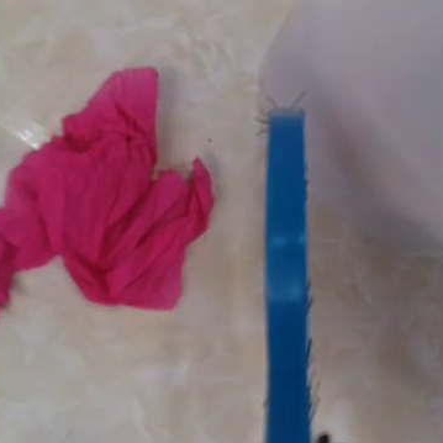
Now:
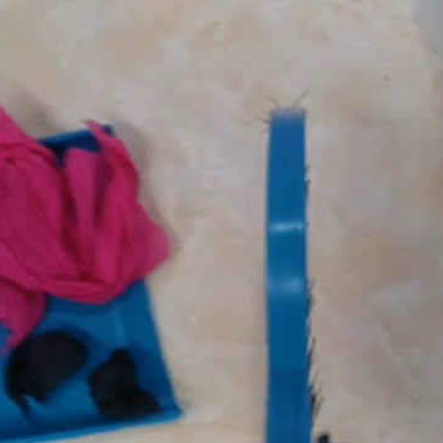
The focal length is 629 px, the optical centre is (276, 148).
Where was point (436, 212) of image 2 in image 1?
[222, 295]
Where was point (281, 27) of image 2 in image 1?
[110, 61]
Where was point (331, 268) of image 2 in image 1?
[97, 334]
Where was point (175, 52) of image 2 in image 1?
out of view
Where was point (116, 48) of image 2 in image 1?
out of view
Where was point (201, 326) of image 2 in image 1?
out of view
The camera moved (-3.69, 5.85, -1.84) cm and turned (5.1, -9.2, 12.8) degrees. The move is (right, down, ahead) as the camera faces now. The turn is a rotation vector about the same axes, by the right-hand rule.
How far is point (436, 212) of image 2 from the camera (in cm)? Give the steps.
Same point in image 1: (222, 295)
Lens distortion: small
Corrected for the turn = (222, 295) rotated by (-5.1, 9.2, -12.8) degrees = (364, 353)
Disparity in y = 353 - 212 = 141 px
Pixels from centre = 353 - 148 = 205 px
Depth = (focal length * move down - pixels from centre * move ahead) / disparity = (629 * 5.85 - 205 * (-1.84)) / 141 = (3679.65 - (-377.2)) / 141 = 4056.85 / 141 = 28.8 cm
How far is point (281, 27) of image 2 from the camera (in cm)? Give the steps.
Same point in image 1: (110, 61)
Lens distortion: small
Corrected for the turn = (110, 61) rotated by (-5.1, 9.2, -12.8) degrees = (206, 145)
Disparity in y = 145 - 27 = 118 px
Pixels from centre = 145 - 148 = -3 px
Depth = (focal length * move down - pixels from centre * move ahead) / disparity = (629 * 5.85 - (-3) * (-1.84)) / 118 = (3679.65 - 5.52) / 118 = 3674.13 / 118 = 31.1 cm
